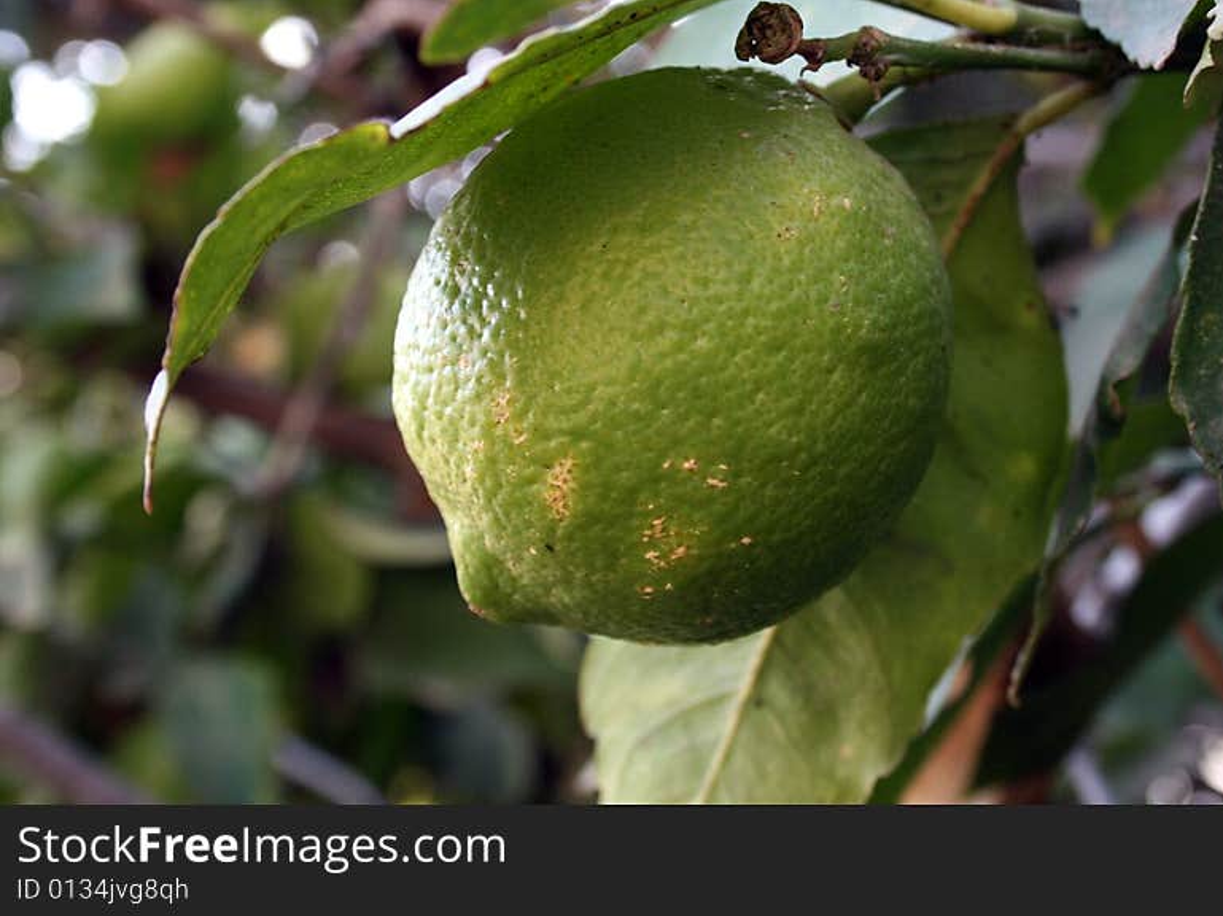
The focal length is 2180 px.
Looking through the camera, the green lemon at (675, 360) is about 245 millimetres away.
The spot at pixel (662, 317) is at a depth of 245 millimetres.
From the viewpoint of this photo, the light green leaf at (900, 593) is 295 millimetres away.
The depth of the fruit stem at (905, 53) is 259 millimetres.
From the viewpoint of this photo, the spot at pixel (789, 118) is 258 millimetres away.
